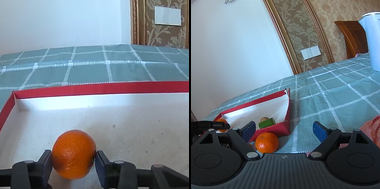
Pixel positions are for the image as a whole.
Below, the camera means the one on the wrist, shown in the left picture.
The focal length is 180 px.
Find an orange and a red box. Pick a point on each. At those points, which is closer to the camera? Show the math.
Orange: at (74, 153), depth ~ 13.1 cm
Red box: at (103, 89), depth ~ 25.3 cm
Compare the depths: 13.1 < 25.3
Closer to the camera: orange
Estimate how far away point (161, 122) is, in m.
0.220
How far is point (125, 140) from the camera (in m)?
0.201
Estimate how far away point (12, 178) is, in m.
0.080
